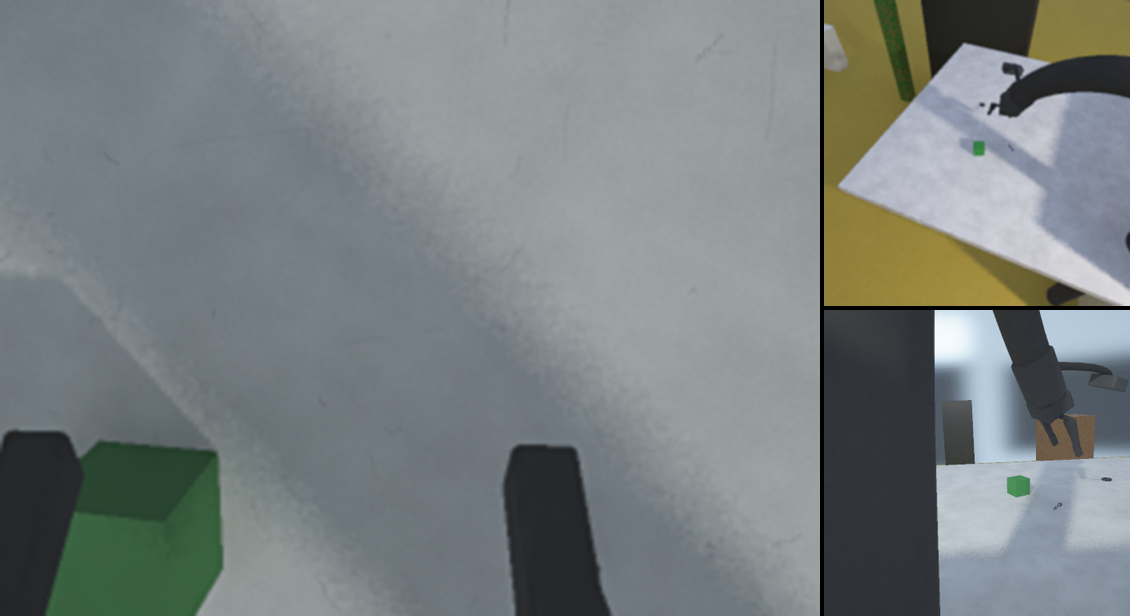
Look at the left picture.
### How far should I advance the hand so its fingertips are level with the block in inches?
1.1

